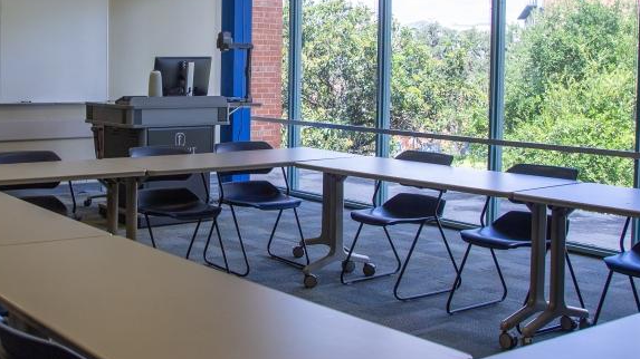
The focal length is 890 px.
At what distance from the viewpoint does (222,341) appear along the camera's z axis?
2.18 metres

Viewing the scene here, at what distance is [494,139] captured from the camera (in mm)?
7075

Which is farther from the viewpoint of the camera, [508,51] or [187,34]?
[187,34]

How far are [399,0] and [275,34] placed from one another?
1966 mm

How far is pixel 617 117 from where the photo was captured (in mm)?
6668

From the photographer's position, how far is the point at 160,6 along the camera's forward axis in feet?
31.7

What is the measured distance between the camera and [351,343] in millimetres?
2205

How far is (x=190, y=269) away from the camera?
9.58 feet

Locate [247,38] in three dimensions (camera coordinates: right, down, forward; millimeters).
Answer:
(-797, -1549, 9672)

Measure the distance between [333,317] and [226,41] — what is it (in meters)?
6.67

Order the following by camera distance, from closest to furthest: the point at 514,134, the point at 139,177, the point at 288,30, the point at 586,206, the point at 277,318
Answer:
the point at 277,318 → the point at 586,206 → the point at 139,177 → the point at 514,134 → the point at 288,30

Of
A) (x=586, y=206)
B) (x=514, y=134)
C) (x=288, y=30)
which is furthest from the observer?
(x=288, y=30)

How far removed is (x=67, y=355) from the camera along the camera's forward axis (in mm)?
1870

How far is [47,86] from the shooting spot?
8.96 meters

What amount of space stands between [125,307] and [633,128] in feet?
16.4

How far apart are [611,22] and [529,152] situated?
47.0 inches

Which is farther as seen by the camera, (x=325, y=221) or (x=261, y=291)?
(x=325, y=221)

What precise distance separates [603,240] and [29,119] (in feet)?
18.3

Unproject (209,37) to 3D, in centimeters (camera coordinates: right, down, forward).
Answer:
(-126, -163, 1005)

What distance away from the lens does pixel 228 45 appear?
28.7 feet

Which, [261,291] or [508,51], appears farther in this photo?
[508,51]

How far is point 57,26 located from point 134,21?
944mm

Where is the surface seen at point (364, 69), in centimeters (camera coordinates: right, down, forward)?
(43, -107, 868)
